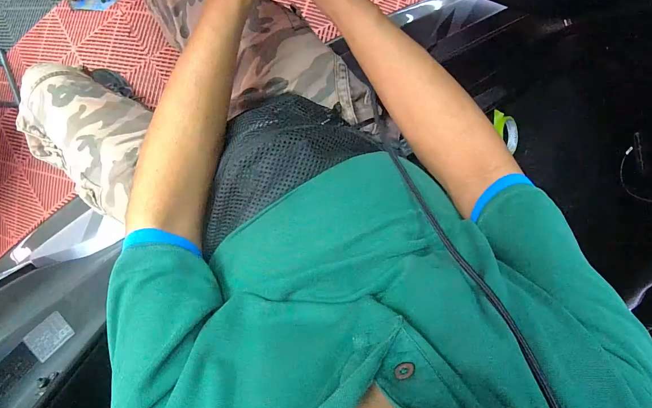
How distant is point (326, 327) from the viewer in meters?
0.233

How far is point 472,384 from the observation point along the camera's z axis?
0.161 metres

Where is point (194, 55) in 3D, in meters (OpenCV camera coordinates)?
(-0.114, -0.134, 0.275)

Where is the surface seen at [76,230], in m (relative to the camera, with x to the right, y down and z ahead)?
(-0.542, 0.062, 0.619)

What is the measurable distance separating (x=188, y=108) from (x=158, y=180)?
0.222 ft

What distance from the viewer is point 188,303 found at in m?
0.234

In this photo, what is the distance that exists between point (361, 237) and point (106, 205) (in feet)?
1.056

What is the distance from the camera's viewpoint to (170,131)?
0.271 m

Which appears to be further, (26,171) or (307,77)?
(26,171)

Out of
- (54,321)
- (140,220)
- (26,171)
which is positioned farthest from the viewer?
(26,171)

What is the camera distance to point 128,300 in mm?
229

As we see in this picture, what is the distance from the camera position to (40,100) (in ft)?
1.151

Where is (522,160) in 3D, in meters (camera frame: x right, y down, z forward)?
(0.497, -0.103, 0.766)

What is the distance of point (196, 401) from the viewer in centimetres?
18.4

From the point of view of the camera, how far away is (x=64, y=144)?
36.5 centimetres

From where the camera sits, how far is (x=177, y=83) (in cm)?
27.4

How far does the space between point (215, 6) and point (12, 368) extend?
50.5 cm

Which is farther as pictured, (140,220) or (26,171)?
(26,171)

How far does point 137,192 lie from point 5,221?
110.8cm

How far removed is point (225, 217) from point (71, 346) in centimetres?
34.2

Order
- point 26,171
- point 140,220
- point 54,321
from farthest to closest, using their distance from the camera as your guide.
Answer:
point 26,171 > point 54,321 > point 140,220

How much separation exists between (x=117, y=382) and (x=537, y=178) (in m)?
0.951
